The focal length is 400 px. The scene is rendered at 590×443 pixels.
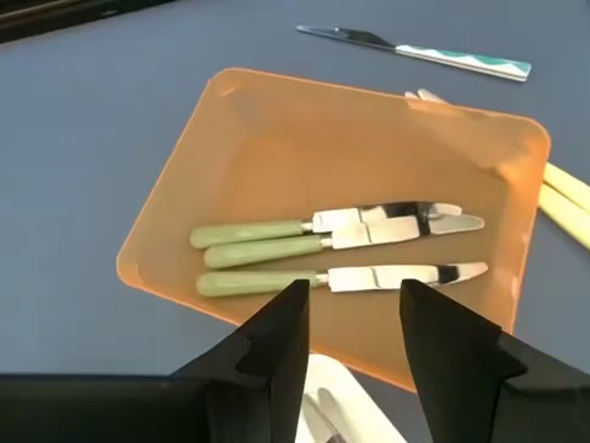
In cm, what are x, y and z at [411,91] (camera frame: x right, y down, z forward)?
(10.6, -11.8, 35.8)

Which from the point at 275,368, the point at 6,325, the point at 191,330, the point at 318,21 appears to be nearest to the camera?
the point at 275,368

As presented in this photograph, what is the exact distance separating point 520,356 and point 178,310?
11.97 inches

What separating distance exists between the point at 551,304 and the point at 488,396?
0.850ft

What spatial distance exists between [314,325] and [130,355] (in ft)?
0.50

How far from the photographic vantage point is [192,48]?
0.44m

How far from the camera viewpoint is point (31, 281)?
1.229 ft

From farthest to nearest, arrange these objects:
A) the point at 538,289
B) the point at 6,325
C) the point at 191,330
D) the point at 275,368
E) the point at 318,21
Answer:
the point at 318,21 > the point at 6,325 > the point at 191,330 > the point at 538,289 > the point at 275,368

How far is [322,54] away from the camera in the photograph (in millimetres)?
396

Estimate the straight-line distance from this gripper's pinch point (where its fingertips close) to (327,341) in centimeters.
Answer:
19.7

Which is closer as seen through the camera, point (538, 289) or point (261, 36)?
point (538, 289)

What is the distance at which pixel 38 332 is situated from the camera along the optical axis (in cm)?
35.3

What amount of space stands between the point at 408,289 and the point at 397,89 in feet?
1.00

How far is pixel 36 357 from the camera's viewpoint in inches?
13.56

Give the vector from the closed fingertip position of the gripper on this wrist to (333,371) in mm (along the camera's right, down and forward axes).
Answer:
(11, 85, 169)

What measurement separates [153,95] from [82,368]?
0.890 ft

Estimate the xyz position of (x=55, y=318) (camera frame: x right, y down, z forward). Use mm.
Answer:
(-207, 84, 354)

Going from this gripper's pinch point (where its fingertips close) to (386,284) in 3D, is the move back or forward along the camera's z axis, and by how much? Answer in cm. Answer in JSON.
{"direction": "forward", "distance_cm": 18.6}

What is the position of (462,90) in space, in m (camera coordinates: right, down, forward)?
(0.150, -0.117, 0.346)

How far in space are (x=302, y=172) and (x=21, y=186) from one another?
11.64 inches

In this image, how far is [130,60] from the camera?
45.4 centimetres

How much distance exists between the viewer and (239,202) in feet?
1.16

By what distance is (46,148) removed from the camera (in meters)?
0.43

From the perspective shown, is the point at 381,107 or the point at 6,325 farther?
the point at 6,325

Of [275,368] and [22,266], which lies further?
[22,266]

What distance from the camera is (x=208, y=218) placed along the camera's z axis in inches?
13.88

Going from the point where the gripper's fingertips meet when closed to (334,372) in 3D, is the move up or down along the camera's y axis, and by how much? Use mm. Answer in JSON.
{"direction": "down", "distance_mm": 85}
